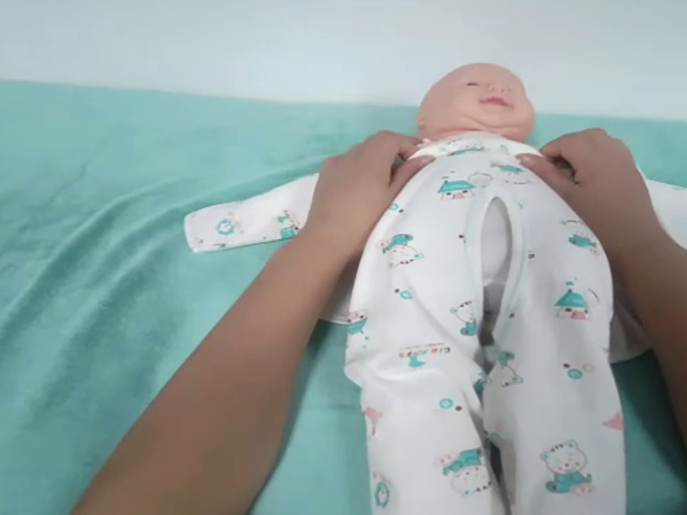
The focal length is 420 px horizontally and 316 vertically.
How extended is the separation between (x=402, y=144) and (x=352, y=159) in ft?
0.136

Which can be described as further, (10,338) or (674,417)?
(10,338)

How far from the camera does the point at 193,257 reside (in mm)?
402

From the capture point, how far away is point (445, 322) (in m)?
0.242

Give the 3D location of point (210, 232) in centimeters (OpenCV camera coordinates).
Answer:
(-11.3, -2.8, 38.3)

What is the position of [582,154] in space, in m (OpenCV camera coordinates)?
(0.177, -0.101, 0.287)

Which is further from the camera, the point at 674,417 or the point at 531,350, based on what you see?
the point at 674,417

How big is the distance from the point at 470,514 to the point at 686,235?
12.82 inches

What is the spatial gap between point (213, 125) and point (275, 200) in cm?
21.6

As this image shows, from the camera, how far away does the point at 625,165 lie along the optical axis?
0.282 metres

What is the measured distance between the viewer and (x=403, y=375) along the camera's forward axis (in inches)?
9.21

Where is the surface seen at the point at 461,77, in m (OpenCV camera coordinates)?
(0.107, -0.216, 0.364)

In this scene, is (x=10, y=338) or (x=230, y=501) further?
(x=10, y=338)

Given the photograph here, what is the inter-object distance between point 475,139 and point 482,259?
0.460 feet

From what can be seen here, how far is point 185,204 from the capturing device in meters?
0.438

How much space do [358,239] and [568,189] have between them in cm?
16.1

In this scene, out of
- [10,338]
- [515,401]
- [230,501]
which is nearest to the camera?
[515,401]

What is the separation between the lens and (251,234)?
379mm

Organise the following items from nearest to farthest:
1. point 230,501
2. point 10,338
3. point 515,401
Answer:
point 515,401
point 230,501
point 10,338

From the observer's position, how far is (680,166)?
402 millimetres

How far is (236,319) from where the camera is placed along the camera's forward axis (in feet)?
0.937

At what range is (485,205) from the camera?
0.854ft

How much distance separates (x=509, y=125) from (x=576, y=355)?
24.7 centimetres
